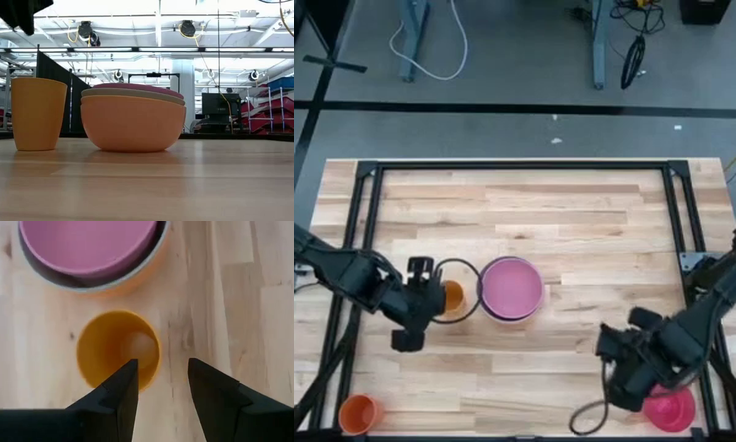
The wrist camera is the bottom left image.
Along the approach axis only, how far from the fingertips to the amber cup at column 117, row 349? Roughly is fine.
150 mm.

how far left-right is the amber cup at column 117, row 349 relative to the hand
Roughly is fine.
50 mm left.

